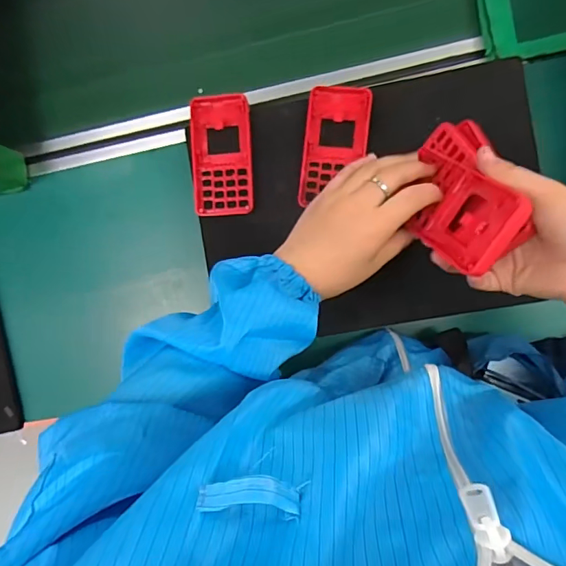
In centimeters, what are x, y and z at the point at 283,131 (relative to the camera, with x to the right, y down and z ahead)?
(0.0, -15.8, 46.9)

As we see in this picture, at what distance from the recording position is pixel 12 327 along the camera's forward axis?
1.902 feet

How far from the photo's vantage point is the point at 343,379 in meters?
0.39

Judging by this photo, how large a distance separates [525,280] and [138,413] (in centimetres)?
29.2

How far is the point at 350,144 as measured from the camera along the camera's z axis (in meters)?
0.47

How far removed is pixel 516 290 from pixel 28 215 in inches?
23.86

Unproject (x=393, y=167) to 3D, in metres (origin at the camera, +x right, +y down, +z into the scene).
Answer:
(0.087, -0.091, 0.355)

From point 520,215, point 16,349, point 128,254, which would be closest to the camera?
point 520,215

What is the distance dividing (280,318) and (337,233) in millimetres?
81

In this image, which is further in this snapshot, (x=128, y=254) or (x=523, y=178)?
(x=128, y=254)

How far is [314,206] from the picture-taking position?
1.226 feet

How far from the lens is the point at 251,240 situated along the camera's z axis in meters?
0.47

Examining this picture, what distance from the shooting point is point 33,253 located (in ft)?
2.05

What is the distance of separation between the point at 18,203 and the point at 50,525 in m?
0.51

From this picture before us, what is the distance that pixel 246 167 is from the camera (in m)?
0.48

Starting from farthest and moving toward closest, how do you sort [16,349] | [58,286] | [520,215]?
[58,286]
[16,349]
[520,215]

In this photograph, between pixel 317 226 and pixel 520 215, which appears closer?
pixel 520 215

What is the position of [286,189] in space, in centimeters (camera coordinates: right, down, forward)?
(0.4, -9.6, 46.7)

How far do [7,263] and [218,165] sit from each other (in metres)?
0.33

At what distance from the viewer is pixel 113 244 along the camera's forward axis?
2.477 ft

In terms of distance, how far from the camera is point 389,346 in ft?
1.42

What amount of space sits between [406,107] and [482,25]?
133 millimetres

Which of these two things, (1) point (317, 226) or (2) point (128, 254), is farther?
(2) point (128, 254)
